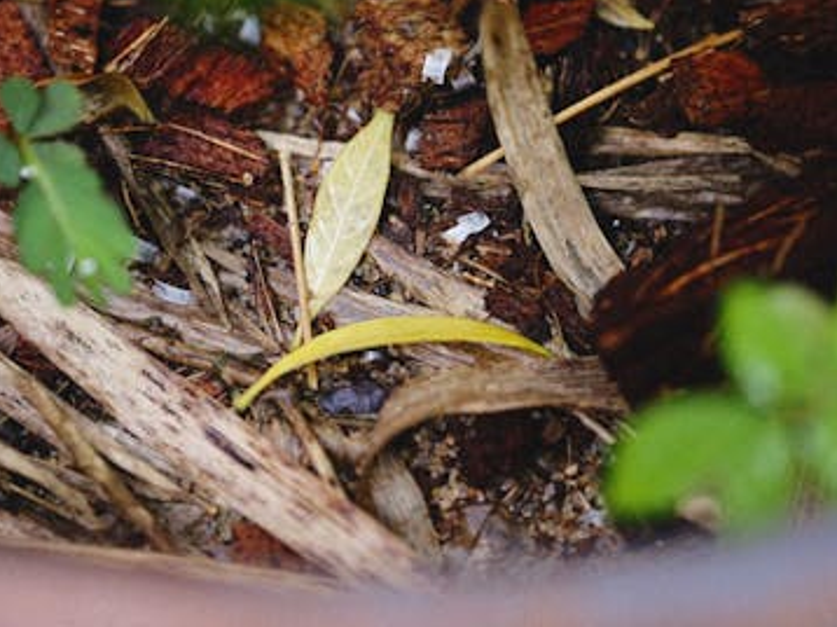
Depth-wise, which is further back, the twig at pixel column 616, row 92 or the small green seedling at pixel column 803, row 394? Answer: The twig.
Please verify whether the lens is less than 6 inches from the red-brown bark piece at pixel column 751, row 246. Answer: No.
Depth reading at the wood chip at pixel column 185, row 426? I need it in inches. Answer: About 10.3 inches.
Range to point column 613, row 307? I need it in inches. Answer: About 9.9 inches.
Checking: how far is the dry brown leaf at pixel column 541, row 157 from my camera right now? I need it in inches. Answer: About 10.8 inches.
